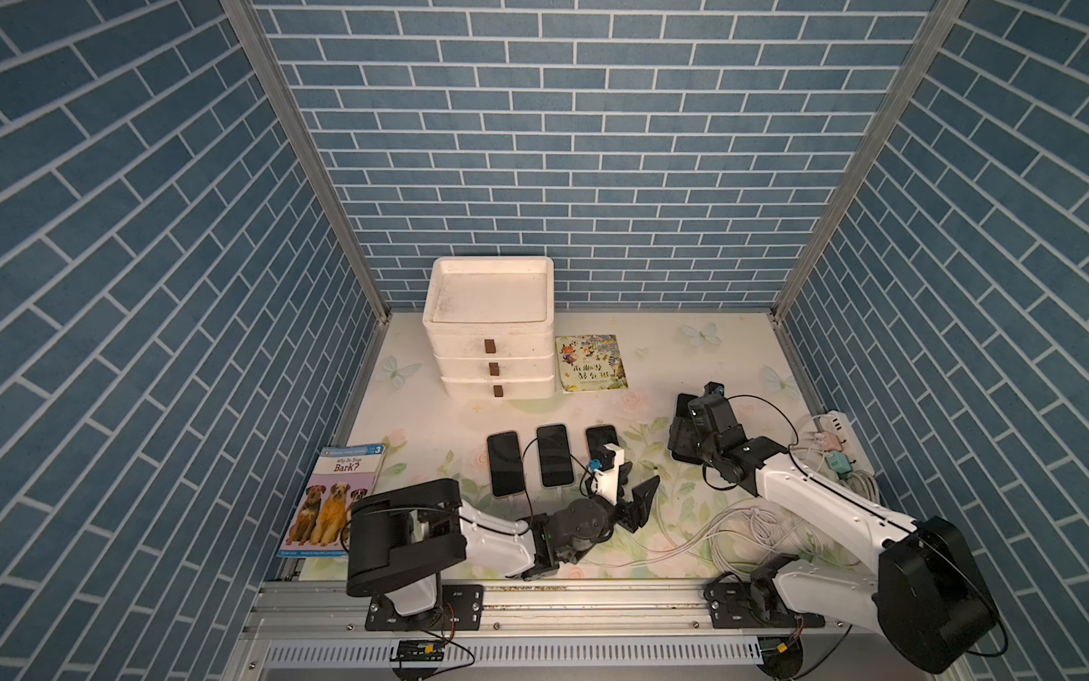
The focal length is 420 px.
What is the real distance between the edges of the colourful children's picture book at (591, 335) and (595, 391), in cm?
17.6
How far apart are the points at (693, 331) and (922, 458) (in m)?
0.569
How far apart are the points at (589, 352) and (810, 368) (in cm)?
60.9
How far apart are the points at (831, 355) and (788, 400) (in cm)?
15.3
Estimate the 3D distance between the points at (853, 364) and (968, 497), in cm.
34.4
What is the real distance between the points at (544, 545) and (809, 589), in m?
0.379
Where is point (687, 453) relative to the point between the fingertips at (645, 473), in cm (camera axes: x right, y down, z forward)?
8.6, -2.6, 3.4
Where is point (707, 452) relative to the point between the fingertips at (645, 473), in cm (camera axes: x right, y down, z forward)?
9.6, -5.1, -5.3
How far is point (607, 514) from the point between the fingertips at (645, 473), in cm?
12.3
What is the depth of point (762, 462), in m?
0.597
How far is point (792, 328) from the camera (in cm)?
122.6
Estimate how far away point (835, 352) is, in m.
1.034
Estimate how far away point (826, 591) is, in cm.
55.2
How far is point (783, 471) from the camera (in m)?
0.571
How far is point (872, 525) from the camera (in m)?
0.465
